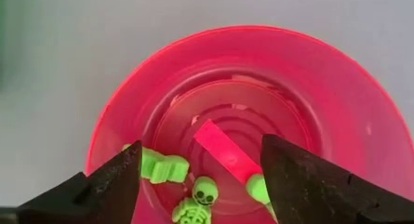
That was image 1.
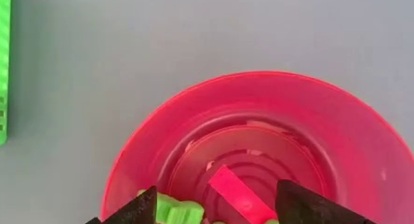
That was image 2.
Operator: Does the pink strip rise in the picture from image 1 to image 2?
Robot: no
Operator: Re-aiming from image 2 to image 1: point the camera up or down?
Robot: down
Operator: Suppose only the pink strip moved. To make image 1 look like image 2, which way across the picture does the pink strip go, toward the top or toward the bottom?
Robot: toward the bottom
